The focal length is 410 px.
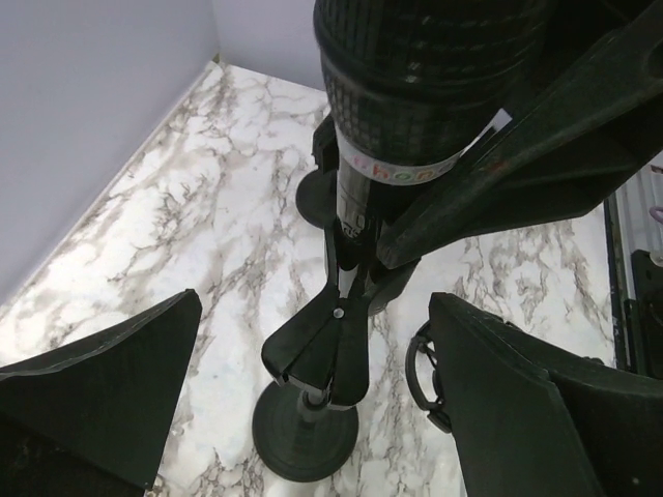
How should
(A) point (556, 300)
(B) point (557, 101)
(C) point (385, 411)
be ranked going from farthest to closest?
1. (A) point (556, 300)
2. (C) point (385, 411)
3. (B) point (557, 101)

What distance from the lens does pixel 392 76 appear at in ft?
0.237

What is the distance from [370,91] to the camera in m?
0.077

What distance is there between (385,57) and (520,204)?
8.2cm

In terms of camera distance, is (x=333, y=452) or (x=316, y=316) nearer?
(x=316, y=316)

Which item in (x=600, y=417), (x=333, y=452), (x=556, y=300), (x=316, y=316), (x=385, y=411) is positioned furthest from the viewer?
(x=556, y=300)

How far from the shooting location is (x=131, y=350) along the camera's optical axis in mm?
97

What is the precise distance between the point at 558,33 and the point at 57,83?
51.4cm

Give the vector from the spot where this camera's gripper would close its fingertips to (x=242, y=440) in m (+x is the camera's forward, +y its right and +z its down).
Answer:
(0.261, -0.087, 0.172)

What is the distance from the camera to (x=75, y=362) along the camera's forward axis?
0.084m

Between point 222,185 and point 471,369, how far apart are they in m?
0.536

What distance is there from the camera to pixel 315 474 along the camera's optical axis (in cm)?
39.6

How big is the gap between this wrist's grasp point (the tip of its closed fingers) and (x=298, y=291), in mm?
362

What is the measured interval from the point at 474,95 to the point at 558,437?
0.062 m

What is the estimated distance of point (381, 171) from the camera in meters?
0.102

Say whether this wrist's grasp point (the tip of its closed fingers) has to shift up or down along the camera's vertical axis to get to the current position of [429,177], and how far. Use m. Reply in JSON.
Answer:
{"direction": "up", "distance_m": 0.039}

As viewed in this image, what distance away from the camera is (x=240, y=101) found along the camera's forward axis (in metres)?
0.690

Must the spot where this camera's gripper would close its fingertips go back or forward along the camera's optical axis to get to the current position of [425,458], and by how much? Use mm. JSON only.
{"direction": "forward", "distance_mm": 271}

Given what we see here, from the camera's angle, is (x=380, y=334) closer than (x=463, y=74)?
No

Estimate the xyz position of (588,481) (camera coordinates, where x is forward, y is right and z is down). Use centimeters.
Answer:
(6.5, 4.1, 3.7)

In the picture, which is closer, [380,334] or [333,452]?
[333,452]

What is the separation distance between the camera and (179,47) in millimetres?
650

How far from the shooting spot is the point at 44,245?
497 mm

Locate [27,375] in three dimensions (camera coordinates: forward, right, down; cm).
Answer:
(7.7, -5.9, 2.3)

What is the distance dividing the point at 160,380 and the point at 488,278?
0.507 m

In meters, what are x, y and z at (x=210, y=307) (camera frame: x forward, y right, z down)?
(0.485, -0.148, 0.064)

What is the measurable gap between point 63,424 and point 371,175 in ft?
0.278
